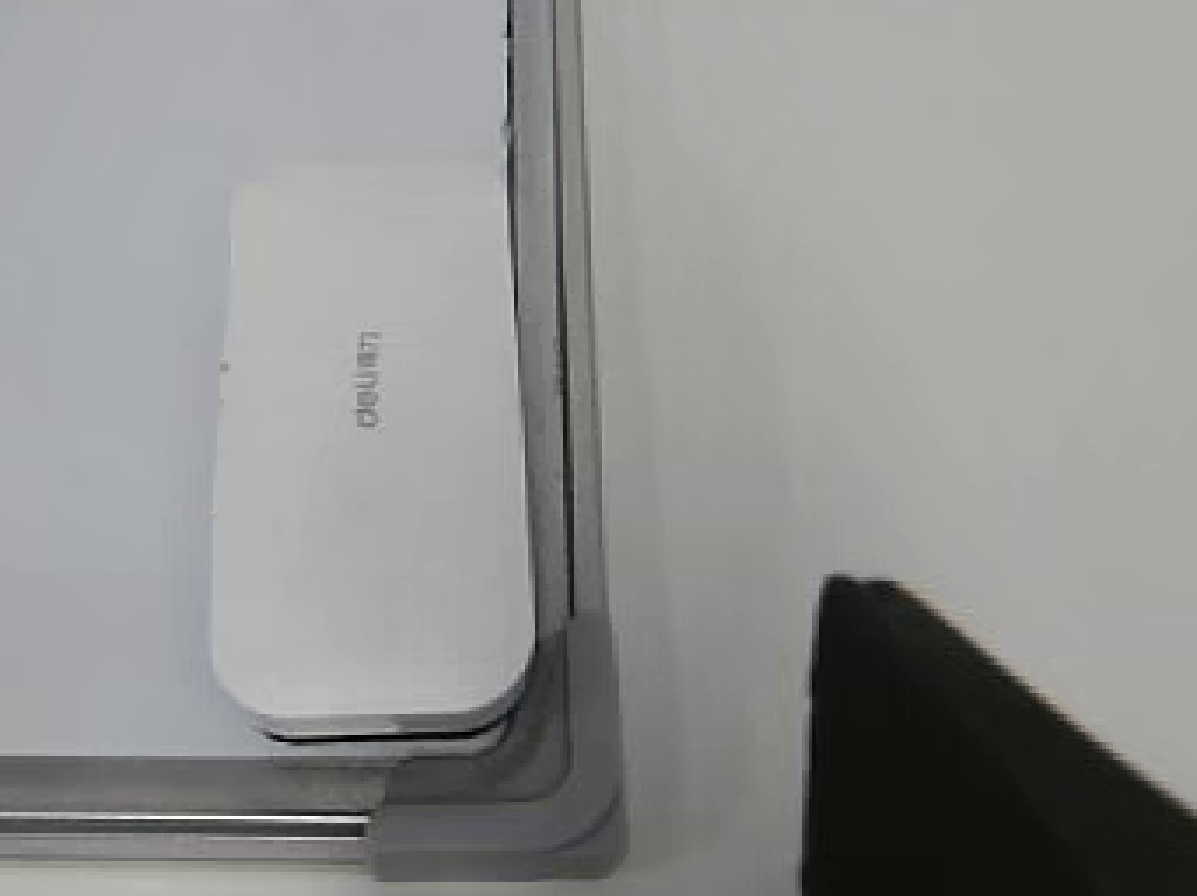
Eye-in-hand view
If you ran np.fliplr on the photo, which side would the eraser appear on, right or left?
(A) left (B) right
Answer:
(B)
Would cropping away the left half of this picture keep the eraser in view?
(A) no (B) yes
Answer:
(A)
